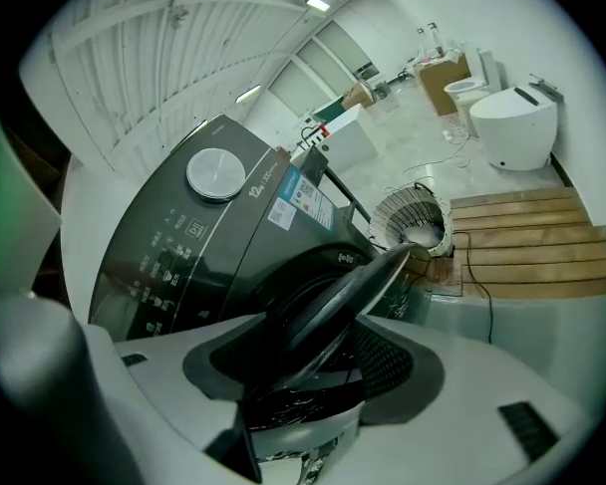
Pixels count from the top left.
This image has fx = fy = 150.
Prompt: Say the depth of the spot at (326, 134). Answer in metres. Digits only.
Response: 2.03

Prompt: Please estimate how far the dark washing machine seen at (201, 238) lies from the spot at (381, 136). Answer in metres. Digits only.
Response: 3.06

Prompt: What's the difference between how far the spot at (381, 136) is and how far the dark washing machine seen at (201, 238) is from the camera? Answer in metres. Digits only.
Response: 1.97

Prompt: Determine whether the spot at (348, 170) is located at a distance greater than 6 m from the camera.
Response: No.

Prompt: Guess how far the spot at (235, 194) is from the lens. Answer in metres. Digits only.
Response: 0.16

Prompt: Please compare the spot at (172, 267) and the spot at (401, 121) and say which is nearer to the camera.
Response: spot at (172, 267)

Prompt: what is distance of the spot at (357, 155) to the camera
Answer in metres. Digits only.
Response: 2.17

Prompt: How far does the spot at (357, 155) sit from the spot at (235, 194)? Answer in metres. Digits only.
Response: 2.61

